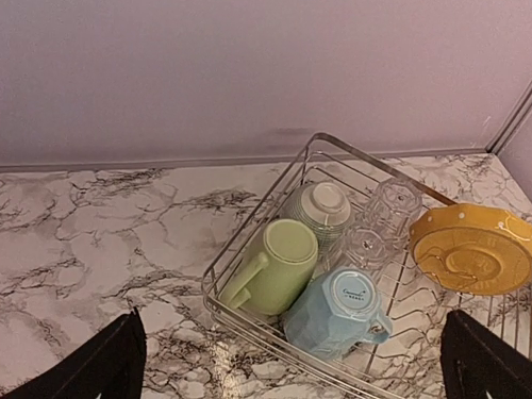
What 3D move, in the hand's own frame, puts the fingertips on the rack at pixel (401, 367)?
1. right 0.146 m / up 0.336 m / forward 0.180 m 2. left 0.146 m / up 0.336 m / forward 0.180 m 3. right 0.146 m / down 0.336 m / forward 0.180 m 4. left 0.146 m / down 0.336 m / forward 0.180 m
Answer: 3. right 0.146 m / down 0.336 m / forward 0.180 m
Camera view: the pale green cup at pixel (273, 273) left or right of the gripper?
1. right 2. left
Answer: 2. left
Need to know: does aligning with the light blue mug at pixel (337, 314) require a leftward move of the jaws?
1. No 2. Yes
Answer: 1. No
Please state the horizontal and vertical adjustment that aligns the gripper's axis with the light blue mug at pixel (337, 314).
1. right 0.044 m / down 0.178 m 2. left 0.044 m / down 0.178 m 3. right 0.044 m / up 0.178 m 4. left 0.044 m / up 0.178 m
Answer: 1. right 0.044 m / down 0.178 m
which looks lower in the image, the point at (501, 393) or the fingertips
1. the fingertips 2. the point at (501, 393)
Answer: 2. the point at (501, 393)
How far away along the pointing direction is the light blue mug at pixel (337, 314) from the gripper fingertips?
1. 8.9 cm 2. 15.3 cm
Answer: 2. 15.3 cm
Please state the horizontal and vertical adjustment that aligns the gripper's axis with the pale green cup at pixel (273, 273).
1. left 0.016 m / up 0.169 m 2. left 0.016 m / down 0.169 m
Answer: 2. left 0.016 m / down 0.169 m
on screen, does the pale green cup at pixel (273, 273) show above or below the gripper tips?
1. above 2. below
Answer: 1. above
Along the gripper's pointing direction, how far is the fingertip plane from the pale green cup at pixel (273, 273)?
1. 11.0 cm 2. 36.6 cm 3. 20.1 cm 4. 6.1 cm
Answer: 3. 20.1 cm
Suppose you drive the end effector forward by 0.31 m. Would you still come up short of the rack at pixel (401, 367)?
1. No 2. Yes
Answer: 1. No
